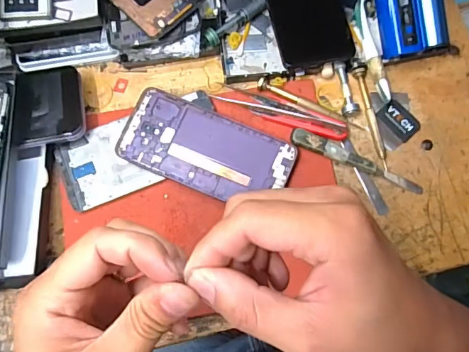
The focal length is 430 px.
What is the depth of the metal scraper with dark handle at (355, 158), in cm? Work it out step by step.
Edge pixels: (291, 134), (422, 188)
Physical size ≈ 13.5 cm
Size in pixels = √((422 - 291)² + (188 - 134)²) = 142 px
Distance = focal length × physical size / size in pixels = 430 × 13.5 / 142 = 40.9 cm
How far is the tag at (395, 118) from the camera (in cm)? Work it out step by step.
Edge pixels: (382, 105), (414, 135)
Physical size ≈ 4.3 cm
Size in pixels = √((414 - 382)² + (135 - 105)²) = 44 px
Distance = focal length × physical size / size in pixels = 430 × 4.3 / 44 = 42.0 cm
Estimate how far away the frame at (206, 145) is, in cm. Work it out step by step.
Edge pixels: (128, 119), (285, 185)
Physical size ≈ 16.2 cm
Size in pixels = √((285 - 128)² + (185 - 119)²) = 170 px
Distance = focal length × physical size / size in pixels = 430 × 16.2 / 170 = 41.0 cm
